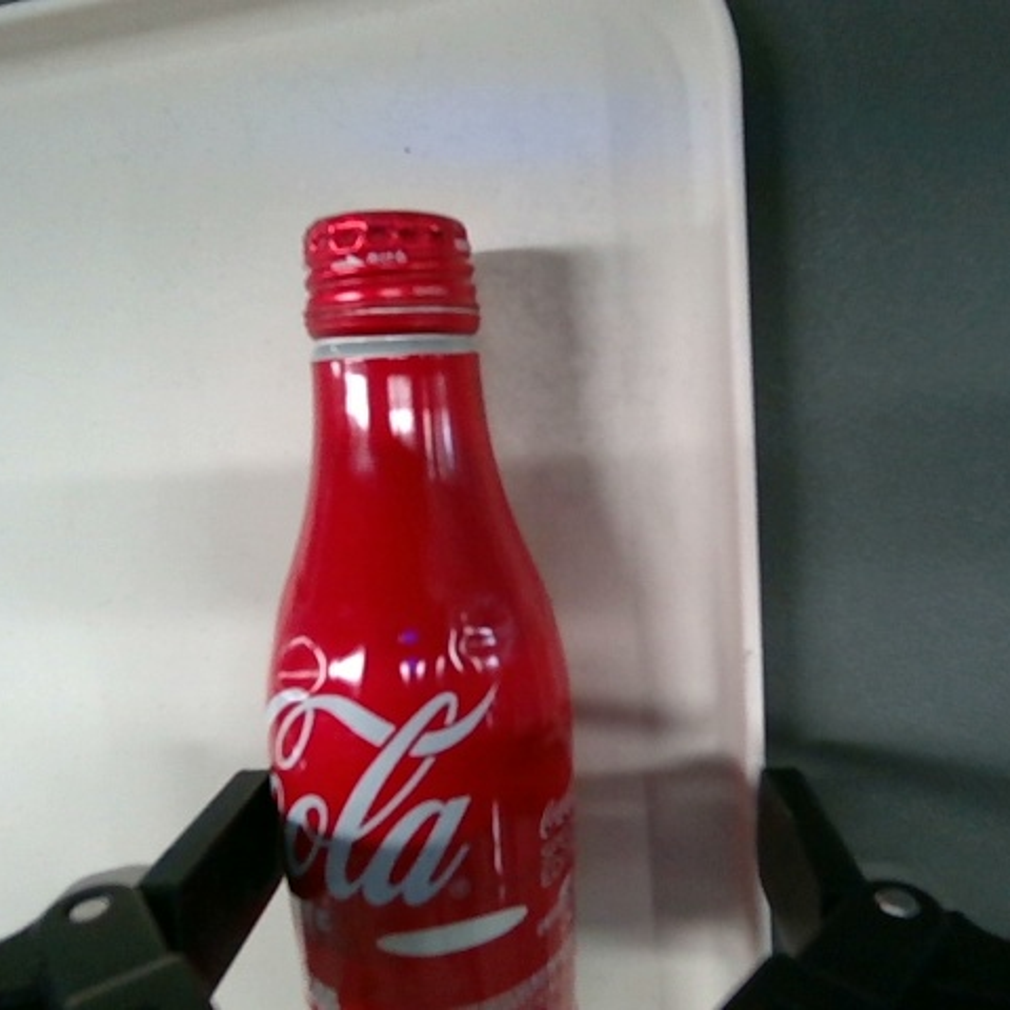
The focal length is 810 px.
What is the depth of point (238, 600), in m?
0.183
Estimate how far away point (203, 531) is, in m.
0.183
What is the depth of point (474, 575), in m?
0.123
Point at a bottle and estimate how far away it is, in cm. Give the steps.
Location: (419, 695)
Endpoints: (280, 615), (550, 609)
Apparent size = √((550 − 280)² + (615 − 609)²) = 270 px
Physical size ≈ 4.2 cm
Depth = focal length × physical size / apparent size = 810 × 4.2 / 270 = 12.6 cm
